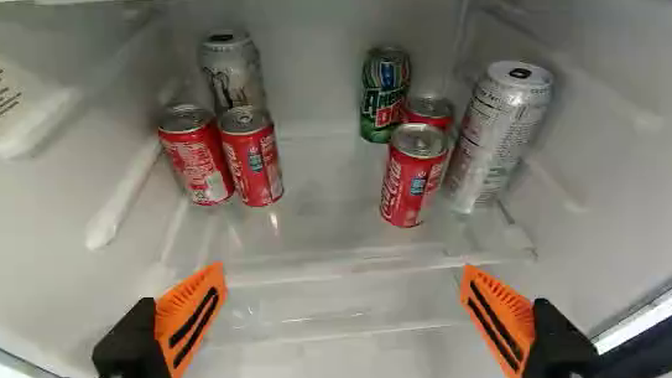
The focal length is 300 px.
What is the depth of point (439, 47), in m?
0.412
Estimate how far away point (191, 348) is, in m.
0.139
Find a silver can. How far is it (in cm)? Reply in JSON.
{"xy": [233, 72], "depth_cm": 31.2}
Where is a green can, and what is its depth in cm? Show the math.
Position in the image: (383, 98)
Edge pixels: (379, 143), (388, 47)
Size in the image = sqrt((388 - 379)^2 + (143 - 47)^2) = 96 px
Actual size ≈ 12.6 cm
Distance = focal length * actual size / size in the image = 300 * 12.6 / 96 = 39.4 cm
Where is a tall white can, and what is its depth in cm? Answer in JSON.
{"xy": [498, 135], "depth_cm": 27.3}
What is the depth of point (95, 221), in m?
0.222
